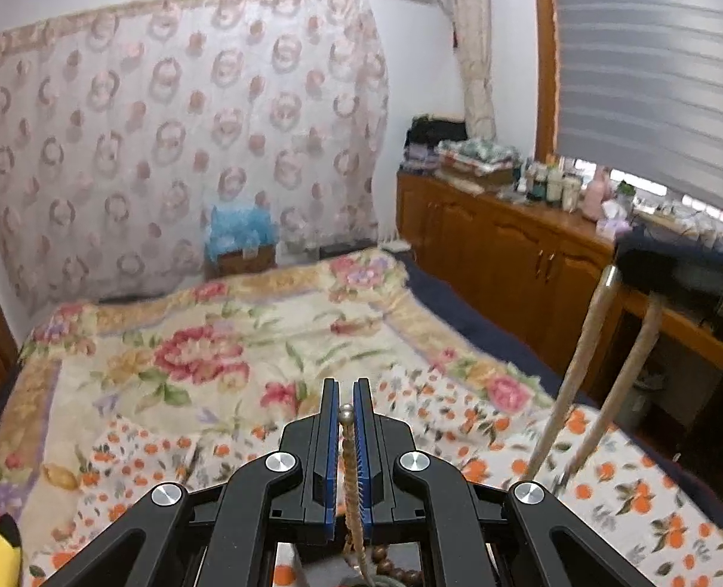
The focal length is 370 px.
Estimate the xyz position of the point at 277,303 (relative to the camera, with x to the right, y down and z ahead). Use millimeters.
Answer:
(-277, 34, 1191)

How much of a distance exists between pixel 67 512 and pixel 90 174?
1.608 metres

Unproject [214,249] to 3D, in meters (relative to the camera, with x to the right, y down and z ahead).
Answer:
(-0.757, -0.232, 1.784)

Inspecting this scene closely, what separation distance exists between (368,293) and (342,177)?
995 mm

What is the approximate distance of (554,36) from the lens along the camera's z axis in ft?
4.492

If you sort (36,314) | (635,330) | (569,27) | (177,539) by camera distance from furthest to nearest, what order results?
1. (36,314)
2. (569,27)
3. (635,330)
4. (177,539)

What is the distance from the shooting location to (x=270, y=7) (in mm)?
1433

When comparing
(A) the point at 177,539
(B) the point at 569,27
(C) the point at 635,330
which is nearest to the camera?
(A) the point at 177,539

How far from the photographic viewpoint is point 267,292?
1235 mm

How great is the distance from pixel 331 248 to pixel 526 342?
3.897 feet

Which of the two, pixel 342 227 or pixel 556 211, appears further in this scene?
pixel 342 227

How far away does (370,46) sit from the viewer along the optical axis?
1736mm

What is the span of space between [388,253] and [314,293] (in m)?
0.388

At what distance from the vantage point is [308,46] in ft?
5.302

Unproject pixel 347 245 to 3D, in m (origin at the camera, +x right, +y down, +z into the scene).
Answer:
(-0.080, -0.282, 2.144)

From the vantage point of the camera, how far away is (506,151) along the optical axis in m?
1.649

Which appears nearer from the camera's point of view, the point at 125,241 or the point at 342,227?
the point at 125,241

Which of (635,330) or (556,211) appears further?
(556,211)

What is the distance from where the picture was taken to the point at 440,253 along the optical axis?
201.3 centimetres

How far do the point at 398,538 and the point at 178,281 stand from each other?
205.6 cm

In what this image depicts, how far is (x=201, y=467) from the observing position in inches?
22.40

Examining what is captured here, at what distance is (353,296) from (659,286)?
3.840ft

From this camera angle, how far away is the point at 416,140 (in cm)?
202.8
